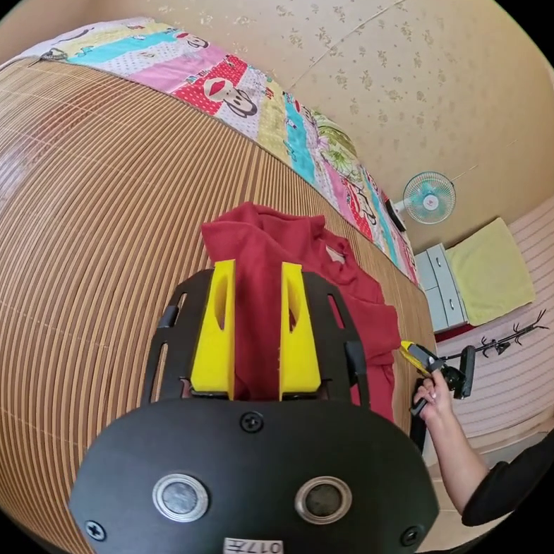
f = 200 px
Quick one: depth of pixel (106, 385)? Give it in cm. 12.4
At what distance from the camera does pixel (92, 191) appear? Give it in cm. 15.5
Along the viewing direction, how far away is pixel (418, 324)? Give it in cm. 92.1
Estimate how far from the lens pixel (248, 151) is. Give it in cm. 40.4
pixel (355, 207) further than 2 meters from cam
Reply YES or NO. NO
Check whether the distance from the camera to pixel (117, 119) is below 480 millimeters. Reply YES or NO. YES
